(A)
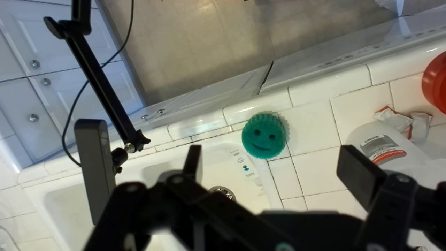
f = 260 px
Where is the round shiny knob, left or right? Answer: left
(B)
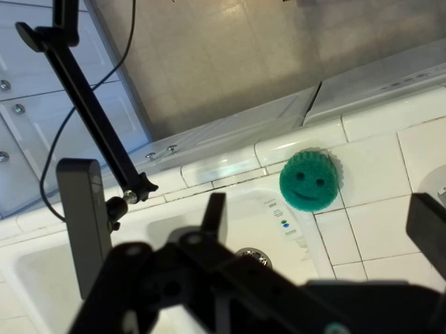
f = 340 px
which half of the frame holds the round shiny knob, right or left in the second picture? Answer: left
